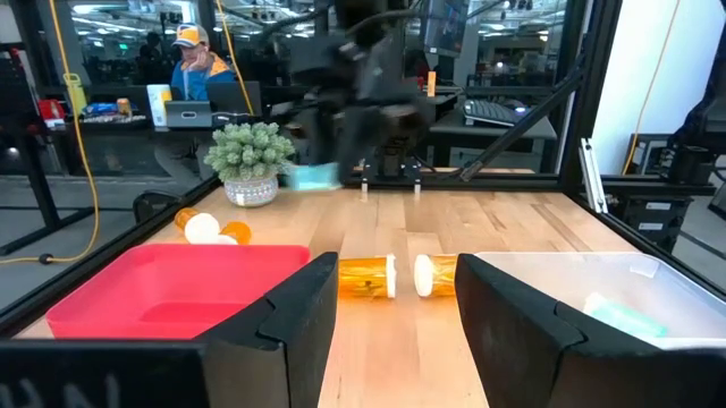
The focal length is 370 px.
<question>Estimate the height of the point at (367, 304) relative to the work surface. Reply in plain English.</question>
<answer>The point at (367, 304) is 0.0 cm above the work surface.</answer>
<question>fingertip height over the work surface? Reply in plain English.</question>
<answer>To bring its tips level with the work surface, the hand must descend 18.8 cm.</answer>
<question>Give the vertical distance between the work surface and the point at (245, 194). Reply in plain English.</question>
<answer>Relative to the work surface, the height of the point at (245, 194) is 2.8 cm.</answer>
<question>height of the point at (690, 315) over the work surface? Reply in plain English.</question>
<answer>Measured up from the work surface, the point at (690, 315) is at 3.2 cm.</answer>
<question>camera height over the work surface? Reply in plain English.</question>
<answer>The camera is 24.6 cm above the work surface.</answer>
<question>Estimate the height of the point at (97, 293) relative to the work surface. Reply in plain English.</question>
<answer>Relative to the work surface, the height of the point at (97, 293) is 5.6 cm.</answer>
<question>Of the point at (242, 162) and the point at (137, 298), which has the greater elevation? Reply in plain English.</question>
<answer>The one that's higher is the point at (242, 162).</answer>
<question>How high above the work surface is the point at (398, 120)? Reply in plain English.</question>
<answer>Relative to the work surface, the height of the point at (398, 120) is 19.0 cm.</answer>
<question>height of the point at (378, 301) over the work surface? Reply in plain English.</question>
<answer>Relative to the work surface, the height of the point at (378, 301) is 0.0 cm.</answer>
